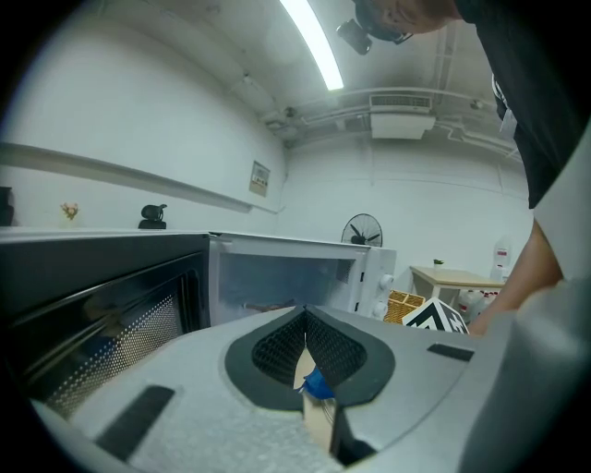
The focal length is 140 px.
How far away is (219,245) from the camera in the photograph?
0.647ft

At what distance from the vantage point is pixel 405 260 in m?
1.83

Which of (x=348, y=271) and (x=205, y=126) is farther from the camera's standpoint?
(x=205, y=126)

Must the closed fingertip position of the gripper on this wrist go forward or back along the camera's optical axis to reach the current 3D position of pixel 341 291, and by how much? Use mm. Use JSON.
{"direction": "forward", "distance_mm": 233}

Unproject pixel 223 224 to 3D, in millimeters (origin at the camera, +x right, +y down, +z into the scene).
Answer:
(-1145, -197, 1909)

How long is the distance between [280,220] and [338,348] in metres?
2.91

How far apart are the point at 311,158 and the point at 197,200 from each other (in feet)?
7.43

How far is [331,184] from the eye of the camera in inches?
96.89

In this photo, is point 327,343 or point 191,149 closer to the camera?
point 327,343

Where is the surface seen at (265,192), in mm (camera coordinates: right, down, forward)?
(-659, -848, 2531)

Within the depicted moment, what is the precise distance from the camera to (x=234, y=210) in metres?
2.04

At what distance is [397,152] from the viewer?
192.0cm

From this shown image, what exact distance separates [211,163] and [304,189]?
5.618 ft

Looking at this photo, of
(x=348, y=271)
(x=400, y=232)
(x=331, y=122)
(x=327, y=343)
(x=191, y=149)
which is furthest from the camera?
(x=331, y=122)

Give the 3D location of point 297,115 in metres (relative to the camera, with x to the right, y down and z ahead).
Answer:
(-0.045, -2.115, 1.979)

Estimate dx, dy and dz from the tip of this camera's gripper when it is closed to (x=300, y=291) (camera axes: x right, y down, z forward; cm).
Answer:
(-0.7, 13.1, 34.5)

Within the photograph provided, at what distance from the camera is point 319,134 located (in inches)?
100.39

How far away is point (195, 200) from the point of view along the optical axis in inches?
58.80

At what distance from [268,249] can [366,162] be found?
2674 mm

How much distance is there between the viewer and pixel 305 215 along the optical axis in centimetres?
265.6

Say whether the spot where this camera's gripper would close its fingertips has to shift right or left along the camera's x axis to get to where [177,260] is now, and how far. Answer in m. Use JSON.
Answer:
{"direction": "left", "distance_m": 0.117}

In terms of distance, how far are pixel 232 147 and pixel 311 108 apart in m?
1.50

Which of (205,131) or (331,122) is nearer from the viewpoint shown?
(205,131)

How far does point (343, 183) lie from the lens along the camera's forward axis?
2.36 metres

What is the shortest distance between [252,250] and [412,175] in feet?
8.85

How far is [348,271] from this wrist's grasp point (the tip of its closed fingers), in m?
0.24

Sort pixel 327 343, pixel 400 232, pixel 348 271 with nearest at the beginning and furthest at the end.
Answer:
pixel 327 343 < pixel 348 271 < pixel 400 232
